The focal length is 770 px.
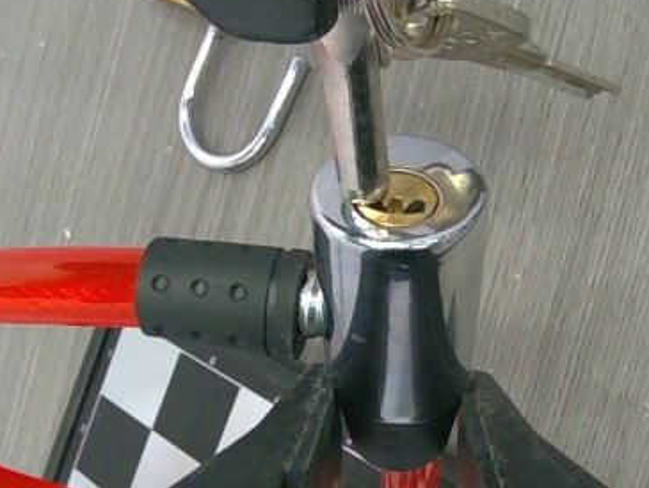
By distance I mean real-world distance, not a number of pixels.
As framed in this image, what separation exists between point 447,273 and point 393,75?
0.713 feet

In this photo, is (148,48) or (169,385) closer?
(169,385)

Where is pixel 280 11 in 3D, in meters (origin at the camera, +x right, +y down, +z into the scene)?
(-0.004, -0.024, 0.081)

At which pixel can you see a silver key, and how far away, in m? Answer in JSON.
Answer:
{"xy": [356, 102], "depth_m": 0.091}

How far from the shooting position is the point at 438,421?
12.3 centimetres

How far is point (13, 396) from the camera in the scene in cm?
40.9

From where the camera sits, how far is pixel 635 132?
24.7 centimetres

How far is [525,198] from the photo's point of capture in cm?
26.6

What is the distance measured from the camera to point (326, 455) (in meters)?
0.112

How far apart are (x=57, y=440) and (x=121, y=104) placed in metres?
0.163

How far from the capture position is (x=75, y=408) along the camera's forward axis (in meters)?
0.350

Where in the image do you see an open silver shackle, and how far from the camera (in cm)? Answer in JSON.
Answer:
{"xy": [224, 161], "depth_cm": 34.2}

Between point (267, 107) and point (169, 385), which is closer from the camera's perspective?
point (169, 385)

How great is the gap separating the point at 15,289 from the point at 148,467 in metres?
0.208

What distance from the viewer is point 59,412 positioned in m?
0.387

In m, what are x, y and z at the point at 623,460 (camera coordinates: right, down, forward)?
(0.095, 0.068, 0.231)

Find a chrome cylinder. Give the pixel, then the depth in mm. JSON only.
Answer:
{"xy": [399, 264], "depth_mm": 99}

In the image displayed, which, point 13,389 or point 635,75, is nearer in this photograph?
point 635,75

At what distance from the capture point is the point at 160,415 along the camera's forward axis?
320 millimetres

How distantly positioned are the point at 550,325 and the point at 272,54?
0.173 meters
